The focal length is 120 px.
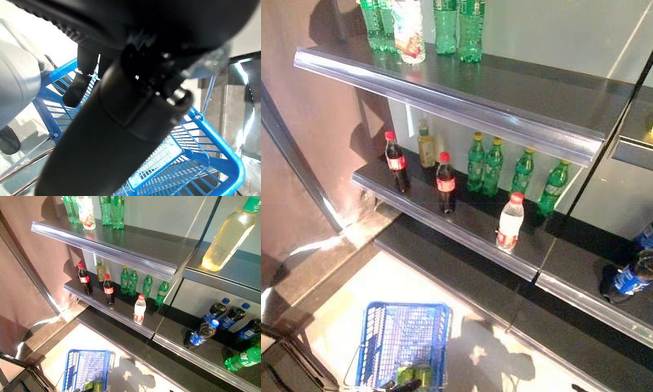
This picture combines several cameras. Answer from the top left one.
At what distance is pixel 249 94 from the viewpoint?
65.9 centimetres

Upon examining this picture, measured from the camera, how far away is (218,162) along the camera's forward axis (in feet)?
0.822

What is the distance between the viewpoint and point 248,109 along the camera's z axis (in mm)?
668

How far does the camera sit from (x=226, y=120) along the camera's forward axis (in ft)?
2.020

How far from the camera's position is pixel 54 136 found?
0.209m

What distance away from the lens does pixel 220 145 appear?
0.221 meters

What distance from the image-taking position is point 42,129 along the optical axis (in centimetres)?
45.5
